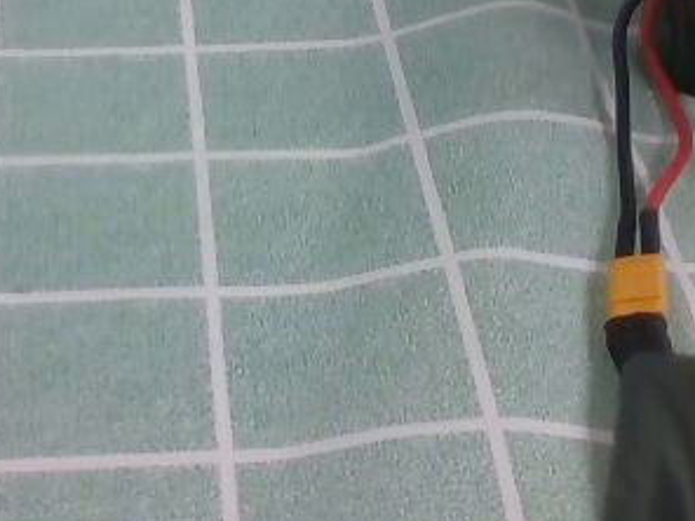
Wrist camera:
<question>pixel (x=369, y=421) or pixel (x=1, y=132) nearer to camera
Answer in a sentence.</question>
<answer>Checking pixel (x=369, y=421) against pixel (x=1, y=132), the one with less depth is pixel (x=369, y=421).</answer>
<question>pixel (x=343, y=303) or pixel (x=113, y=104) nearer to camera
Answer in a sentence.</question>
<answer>Checking pixel (x=343, y=303) against pixel (x=113, y=104), the one with less depth is pixel (x=343, y=303).</answer>
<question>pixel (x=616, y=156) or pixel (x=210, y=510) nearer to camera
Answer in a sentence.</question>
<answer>Checking pixel (x=616, y=156) against pixel (x=210, y=510), the one with less depth is pixel (x=210, y=510).</answer>
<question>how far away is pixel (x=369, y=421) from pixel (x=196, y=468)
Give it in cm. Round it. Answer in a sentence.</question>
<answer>The Euclidean distance from pixel (x=196, y=468) to pixel (x=369, y=421) measures 3 cm.</answer>
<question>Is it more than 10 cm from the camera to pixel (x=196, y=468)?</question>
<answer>Yep</answer>
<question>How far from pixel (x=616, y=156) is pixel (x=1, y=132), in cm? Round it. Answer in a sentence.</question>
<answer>Going straight from pixel (x=1, y=132) to pixel (x=616, y=156) covers 13 cm.</answer>
